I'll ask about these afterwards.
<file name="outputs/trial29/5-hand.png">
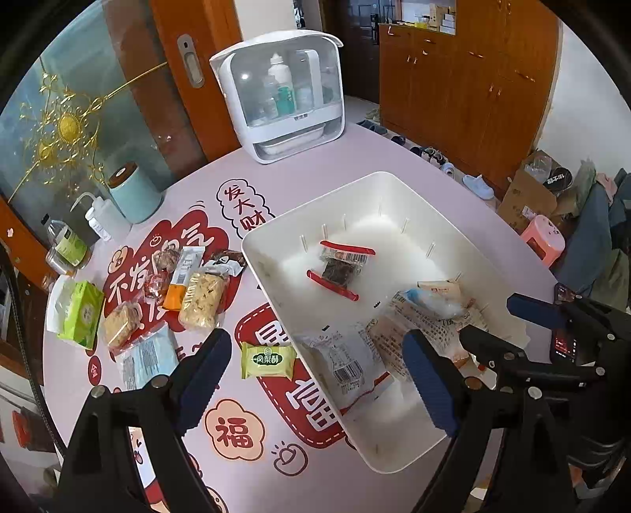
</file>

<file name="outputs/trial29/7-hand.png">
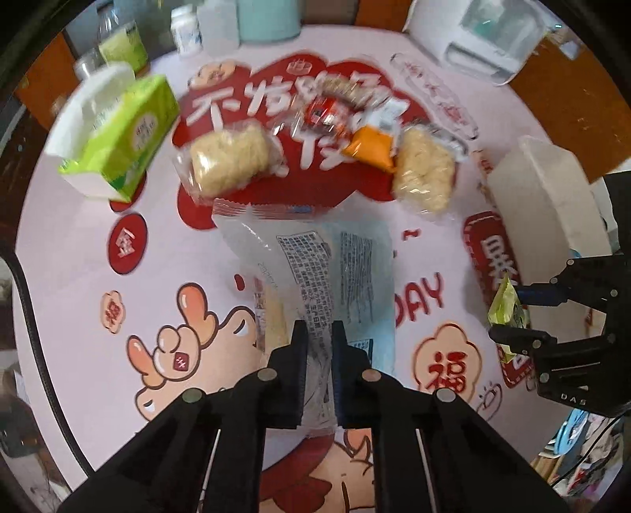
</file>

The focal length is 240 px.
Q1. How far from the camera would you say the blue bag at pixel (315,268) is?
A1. 11.2 centimetres

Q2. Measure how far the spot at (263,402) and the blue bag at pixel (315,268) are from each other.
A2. 6.5 centimetres

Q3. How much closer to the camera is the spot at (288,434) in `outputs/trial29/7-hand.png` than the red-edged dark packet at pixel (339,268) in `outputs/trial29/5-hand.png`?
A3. 17.8 centimetres

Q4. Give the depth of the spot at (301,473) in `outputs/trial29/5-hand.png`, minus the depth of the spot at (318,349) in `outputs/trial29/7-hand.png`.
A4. 10.2 centimetres

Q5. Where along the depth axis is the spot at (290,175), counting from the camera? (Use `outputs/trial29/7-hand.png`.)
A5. 21.2 centimetres

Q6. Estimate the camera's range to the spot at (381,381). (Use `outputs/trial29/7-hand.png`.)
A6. 6.7 centimetres

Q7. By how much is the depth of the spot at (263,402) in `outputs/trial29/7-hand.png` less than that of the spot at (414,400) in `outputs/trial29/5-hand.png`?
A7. 18.3 centimetres

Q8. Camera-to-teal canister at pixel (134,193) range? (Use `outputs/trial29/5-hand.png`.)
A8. 43.3 centimetres

